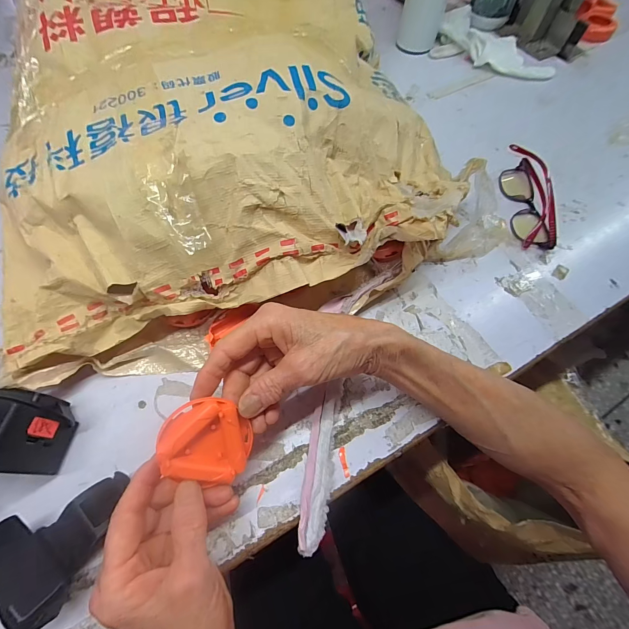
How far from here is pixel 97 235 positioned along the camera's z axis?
0.26m

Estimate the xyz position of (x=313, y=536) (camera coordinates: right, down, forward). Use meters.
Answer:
(-0.001, 0.166, 0.239)

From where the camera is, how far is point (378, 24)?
631 mm

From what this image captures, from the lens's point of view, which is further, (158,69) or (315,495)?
(158,69)

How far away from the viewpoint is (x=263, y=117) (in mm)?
265

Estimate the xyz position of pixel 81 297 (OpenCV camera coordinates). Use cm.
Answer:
(-19.8, -1.5, 26.7)

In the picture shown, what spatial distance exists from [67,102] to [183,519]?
358 millimetres

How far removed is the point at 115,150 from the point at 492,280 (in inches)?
14.98

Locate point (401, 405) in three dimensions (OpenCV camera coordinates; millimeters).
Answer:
(78, 83, 296)

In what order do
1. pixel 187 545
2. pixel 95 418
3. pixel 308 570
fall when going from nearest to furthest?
pixel 187 545, pixel 95 418, pixel 308 570

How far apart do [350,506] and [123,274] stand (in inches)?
17.90

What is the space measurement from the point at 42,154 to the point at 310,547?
385 millimetres

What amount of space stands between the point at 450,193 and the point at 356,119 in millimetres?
110

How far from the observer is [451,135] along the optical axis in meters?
0.49

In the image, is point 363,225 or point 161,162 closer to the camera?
point 161,162

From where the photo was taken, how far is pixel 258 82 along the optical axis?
0.28 metres

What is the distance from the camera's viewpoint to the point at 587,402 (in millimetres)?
526

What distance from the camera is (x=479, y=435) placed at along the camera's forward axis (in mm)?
266

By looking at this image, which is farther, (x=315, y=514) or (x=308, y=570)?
(x=308, y=570)

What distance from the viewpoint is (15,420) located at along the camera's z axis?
0.22 m

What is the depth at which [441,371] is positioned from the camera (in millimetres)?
247

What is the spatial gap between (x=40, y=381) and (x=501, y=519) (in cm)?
54.9

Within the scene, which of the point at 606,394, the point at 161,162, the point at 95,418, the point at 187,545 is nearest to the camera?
the point at 187,545
